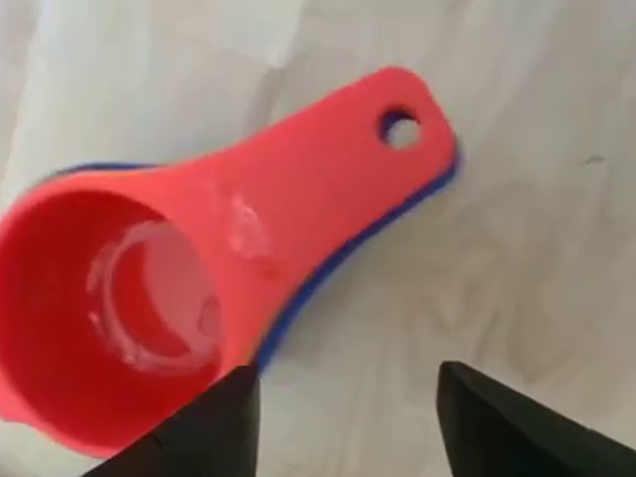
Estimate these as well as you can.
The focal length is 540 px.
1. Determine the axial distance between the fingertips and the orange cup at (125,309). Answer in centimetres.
6.5
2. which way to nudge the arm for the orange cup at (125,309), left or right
left
